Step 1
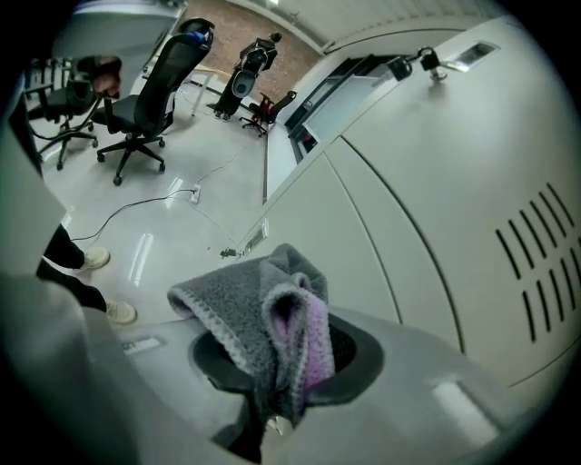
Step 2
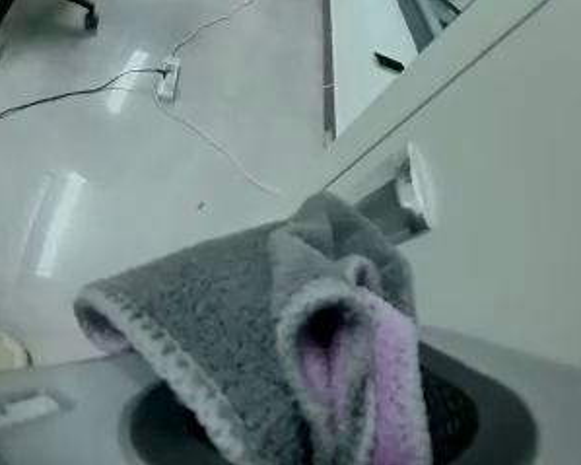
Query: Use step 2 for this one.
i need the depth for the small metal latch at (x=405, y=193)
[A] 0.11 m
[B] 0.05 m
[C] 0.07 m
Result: [A] 0.11 m
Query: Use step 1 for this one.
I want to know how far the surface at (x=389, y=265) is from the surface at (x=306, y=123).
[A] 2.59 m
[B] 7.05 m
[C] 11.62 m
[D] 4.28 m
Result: [A] 2.59 m
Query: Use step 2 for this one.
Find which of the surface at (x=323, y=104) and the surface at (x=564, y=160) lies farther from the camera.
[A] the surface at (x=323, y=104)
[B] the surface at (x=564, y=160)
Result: [A] the surface at (x=323, y=104)
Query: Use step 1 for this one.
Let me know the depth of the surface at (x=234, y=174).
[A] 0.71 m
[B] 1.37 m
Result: [B] 1.37 m
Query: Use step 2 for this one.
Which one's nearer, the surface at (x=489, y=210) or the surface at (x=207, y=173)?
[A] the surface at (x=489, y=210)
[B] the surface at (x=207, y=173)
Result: [A] the surface at (x=489, y=210)
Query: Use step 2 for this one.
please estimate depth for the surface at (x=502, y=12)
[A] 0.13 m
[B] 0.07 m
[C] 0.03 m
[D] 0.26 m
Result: [B] 0.07 m
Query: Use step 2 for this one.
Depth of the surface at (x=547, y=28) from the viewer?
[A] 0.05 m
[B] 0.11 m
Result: [A] 0.05 m
